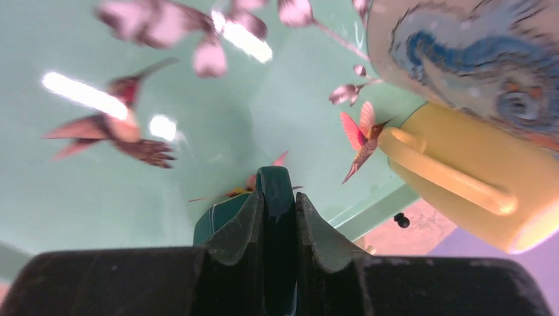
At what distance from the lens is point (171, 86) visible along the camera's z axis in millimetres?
155

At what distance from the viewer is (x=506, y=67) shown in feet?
0.35

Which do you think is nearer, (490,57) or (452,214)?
(490,57)

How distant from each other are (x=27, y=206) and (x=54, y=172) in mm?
29

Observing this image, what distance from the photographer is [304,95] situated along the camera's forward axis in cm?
18.5

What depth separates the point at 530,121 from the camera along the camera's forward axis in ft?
0.36

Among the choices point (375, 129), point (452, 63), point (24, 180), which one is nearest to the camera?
point (452, 63)

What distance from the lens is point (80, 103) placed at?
145mm

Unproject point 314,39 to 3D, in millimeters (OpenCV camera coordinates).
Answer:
(20, -68, 167)

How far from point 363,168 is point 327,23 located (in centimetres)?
12.4

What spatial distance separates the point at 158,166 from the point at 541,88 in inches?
7.32

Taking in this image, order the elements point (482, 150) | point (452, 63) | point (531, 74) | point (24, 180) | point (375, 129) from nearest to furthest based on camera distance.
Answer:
point (531, 74) < point (452, 63) < point (24, 180) < point (482, 150) < point (375, 129)

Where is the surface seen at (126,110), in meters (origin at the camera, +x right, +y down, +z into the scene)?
(-0.081, -0.025, 0.155)

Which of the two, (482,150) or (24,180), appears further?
(482,150)

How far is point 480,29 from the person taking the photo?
0.11m

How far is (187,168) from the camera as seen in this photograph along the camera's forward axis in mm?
186

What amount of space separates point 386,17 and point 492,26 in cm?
5.9

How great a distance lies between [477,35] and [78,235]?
243 mm

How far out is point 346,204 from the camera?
0.862 ft

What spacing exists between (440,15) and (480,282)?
0.425 feet

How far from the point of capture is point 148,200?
7.48 inches

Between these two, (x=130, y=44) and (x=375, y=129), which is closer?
(x=130, y=44)

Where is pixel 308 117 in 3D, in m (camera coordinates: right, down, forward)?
(0.019, -0.027, 0.196)
